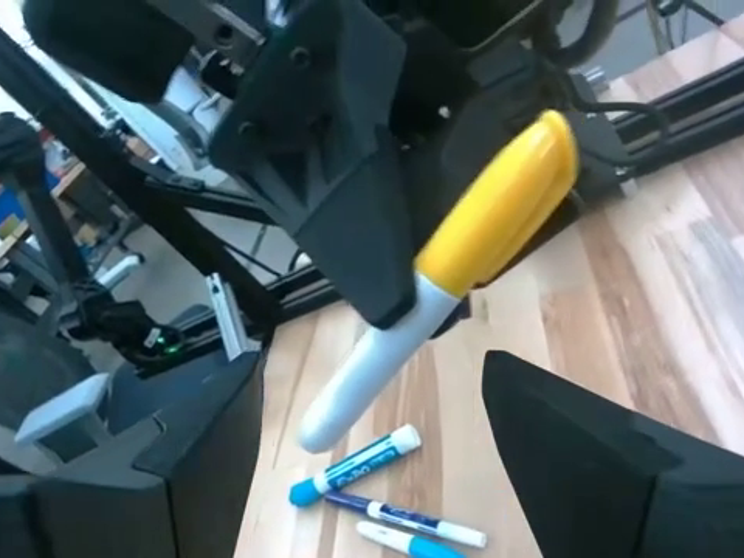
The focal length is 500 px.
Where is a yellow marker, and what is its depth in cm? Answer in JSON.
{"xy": [512, 199], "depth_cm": 9.4}
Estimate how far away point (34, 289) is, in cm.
331.2
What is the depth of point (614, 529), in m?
0.064
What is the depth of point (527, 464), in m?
0.086
